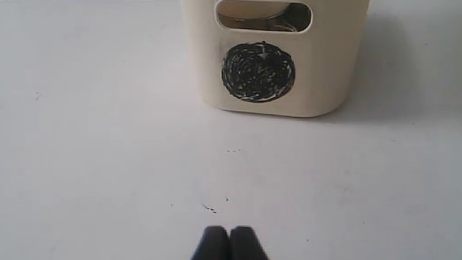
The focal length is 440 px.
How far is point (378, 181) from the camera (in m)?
0.350
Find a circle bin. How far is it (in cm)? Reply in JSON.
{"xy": [292, 74], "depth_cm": 38.5}
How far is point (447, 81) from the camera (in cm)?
46.4
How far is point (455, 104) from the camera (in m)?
0.431
